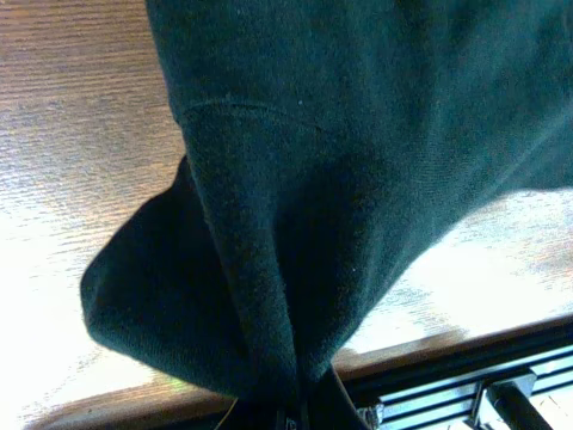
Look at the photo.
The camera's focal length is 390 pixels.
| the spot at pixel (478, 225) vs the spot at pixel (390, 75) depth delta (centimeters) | 6.2 |
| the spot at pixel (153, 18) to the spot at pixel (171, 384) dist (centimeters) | 20.9 |
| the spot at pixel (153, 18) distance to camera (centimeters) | 15.2 |
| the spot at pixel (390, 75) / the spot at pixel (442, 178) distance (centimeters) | 6.0 |
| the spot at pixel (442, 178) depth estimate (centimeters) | 19.9 |
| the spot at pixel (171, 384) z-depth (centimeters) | 24.8 |
